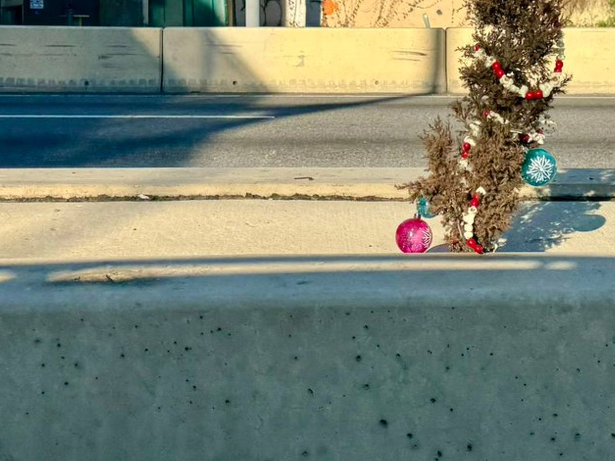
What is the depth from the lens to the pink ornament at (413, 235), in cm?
407.0
